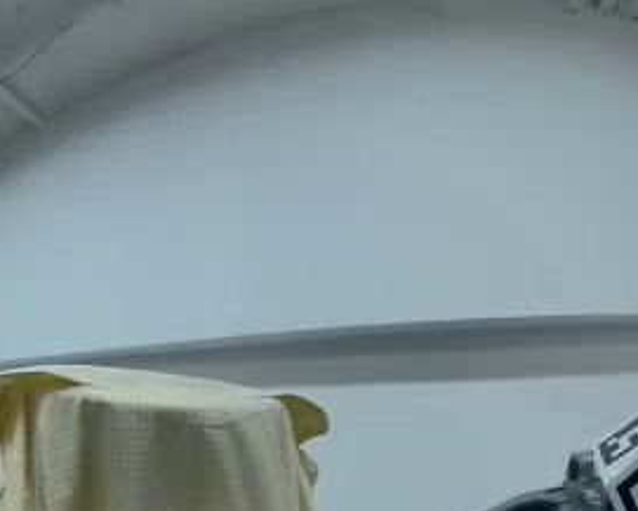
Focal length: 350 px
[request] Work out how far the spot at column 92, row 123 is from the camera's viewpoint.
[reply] 71.1 in
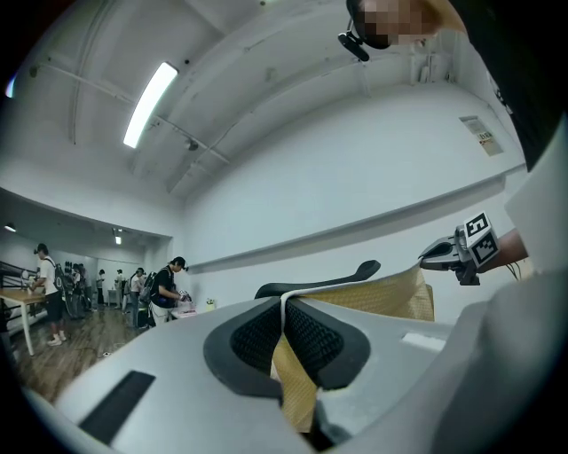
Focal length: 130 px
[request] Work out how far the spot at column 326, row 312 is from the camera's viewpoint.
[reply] 2.9 in
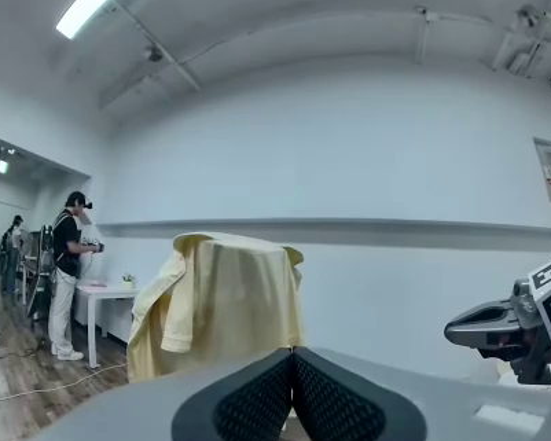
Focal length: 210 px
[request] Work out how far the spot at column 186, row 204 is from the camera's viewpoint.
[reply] 74.7 in
